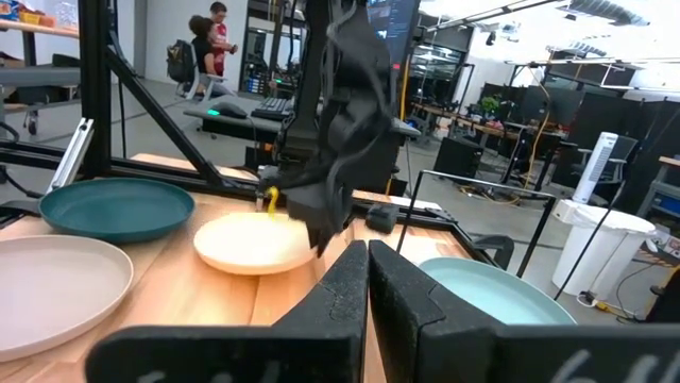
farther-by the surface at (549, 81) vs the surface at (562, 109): 0.8 meters
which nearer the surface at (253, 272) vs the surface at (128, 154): the surface at (253, 272)
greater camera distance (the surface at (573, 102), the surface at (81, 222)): the surface at (573, 102)
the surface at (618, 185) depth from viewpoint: 3.7 meters
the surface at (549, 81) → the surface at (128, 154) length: 5.3 meters
